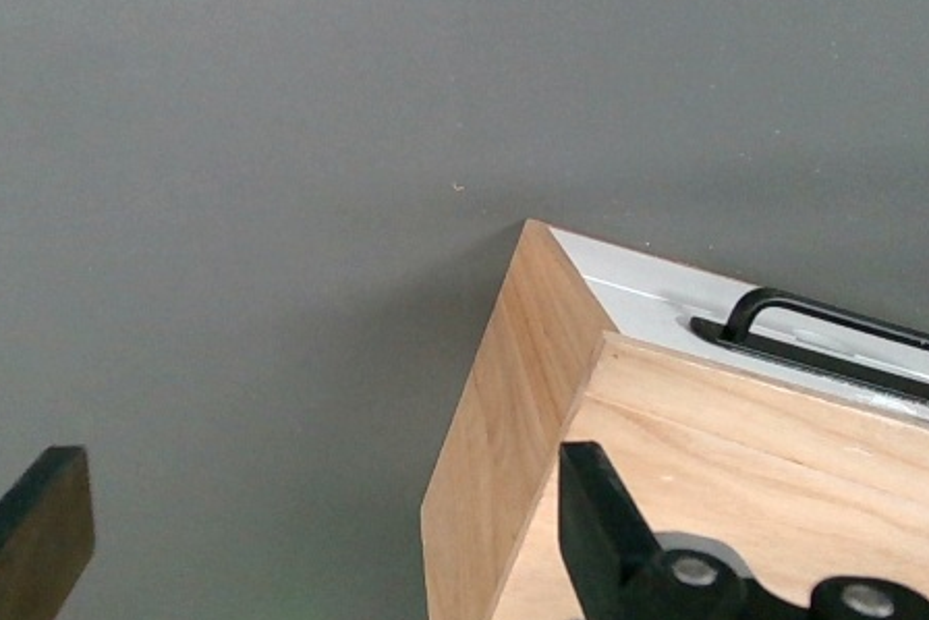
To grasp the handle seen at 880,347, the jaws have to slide right.
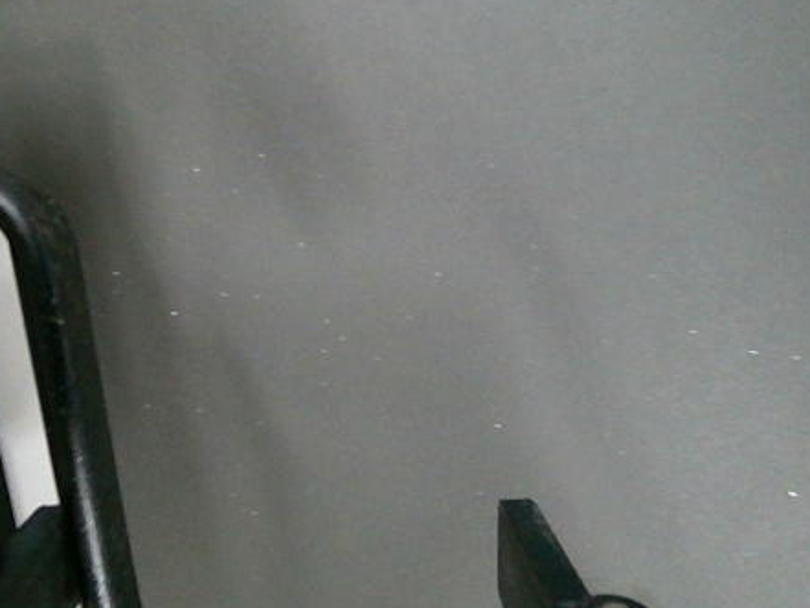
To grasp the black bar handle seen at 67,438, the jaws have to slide left.
